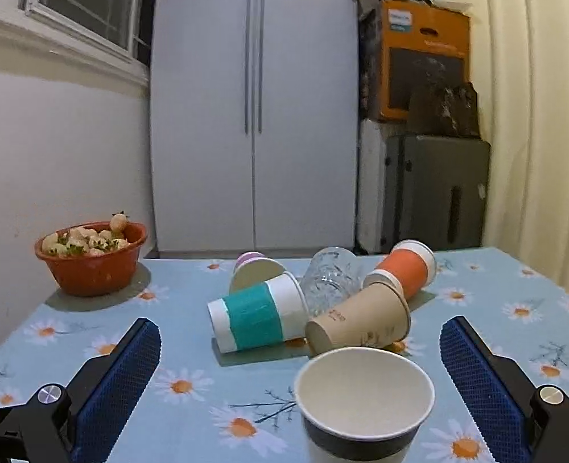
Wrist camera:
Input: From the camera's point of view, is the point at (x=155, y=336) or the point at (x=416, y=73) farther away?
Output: The point at (x=416, y=73).
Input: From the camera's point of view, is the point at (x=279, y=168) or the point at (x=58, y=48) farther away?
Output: The point at (x=279, y=168).
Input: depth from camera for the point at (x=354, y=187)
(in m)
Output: 1.70m.
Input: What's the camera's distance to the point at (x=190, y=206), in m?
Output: 1.68m.
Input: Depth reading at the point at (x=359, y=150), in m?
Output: 1.66m.
